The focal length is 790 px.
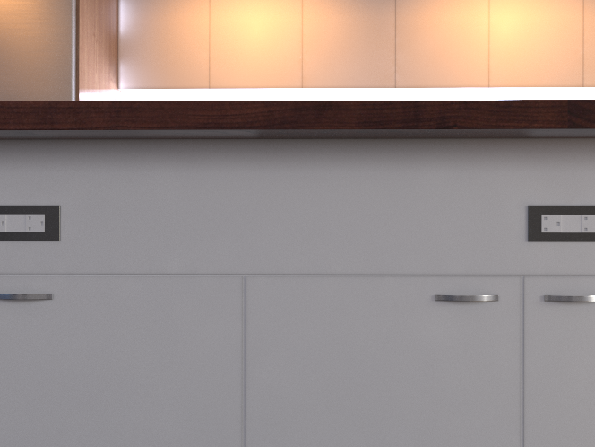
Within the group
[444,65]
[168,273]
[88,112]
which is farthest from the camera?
[444,65]

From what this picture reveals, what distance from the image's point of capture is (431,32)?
412cm

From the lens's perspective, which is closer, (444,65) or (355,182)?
(355,182)

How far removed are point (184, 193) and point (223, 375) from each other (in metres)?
0.35

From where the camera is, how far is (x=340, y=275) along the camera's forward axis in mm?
1474

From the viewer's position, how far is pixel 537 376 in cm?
143

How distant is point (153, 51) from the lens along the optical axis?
425 cm

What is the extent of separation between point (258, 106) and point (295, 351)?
1.49 feet

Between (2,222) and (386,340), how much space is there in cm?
76

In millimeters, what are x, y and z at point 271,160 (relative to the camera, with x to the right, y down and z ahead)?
(-47, -117, 1490)

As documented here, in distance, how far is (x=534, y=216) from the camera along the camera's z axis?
144 centimetres

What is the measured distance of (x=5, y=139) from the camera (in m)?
1.54

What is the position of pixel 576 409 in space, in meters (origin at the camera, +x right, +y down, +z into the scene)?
(0.51, 0.34, 1.42)

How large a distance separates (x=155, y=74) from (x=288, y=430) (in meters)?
3.10

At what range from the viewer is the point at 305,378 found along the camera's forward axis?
1.47 m

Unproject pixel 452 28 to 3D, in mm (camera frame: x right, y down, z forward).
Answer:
(804, -1013, 4110)

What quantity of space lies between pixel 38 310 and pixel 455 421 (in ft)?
2.65

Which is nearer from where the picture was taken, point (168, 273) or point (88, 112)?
point (88, 112)

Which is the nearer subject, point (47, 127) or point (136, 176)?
point (47, 127)

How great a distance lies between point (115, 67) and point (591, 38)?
2.48m

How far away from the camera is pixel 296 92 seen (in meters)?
4.30

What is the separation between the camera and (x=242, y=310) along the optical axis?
1.49 m

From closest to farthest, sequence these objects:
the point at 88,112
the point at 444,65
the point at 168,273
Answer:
the point at 88,112 → the point at 168,273 → the point at 444,65
